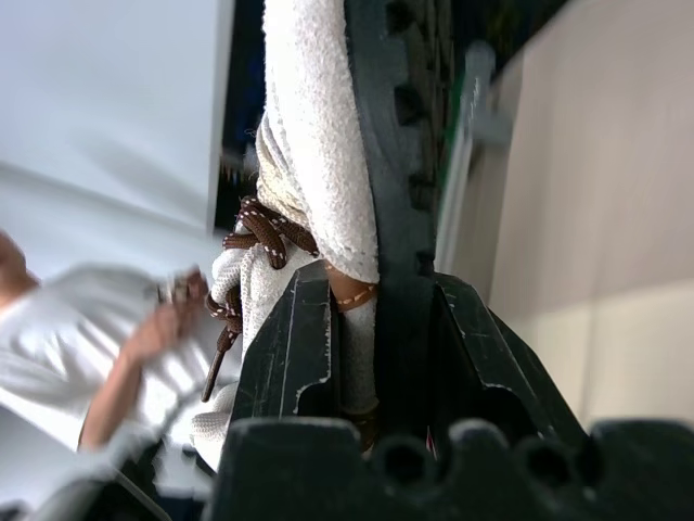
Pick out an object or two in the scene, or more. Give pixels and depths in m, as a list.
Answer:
- person (88, 358): 0.893 m

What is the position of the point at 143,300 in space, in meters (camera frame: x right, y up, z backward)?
(-0.436, -0.095, -0.948)

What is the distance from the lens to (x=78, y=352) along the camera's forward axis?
0.891 metres

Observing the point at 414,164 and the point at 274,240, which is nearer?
the point at 414,164

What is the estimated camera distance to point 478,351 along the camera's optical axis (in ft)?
0.215

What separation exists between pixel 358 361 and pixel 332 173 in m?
0.032

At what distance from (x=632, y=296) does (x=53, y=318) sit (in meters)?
1.012

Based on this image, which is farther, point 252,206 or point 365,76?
point 252,206

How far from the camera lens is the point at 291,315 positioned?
7.1 cm

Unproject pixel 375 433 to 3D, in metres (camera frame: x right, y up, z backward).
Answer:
(0.006, -0.032, -0.078)

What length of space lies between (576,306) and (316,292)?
0.323 m

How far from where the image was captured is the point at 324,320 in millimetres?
69

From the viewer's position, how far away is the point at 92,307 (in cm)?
91.8

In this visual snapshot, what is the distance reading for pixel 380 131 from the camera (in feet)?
0.217

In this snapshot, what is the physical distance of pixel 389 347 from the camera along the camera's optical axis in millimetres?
74

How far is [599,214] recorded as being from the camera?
0.343 m

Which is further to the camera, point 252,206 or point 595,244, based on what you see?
point 595,244

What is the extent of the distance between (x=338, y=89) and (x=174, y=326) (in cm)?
89.0
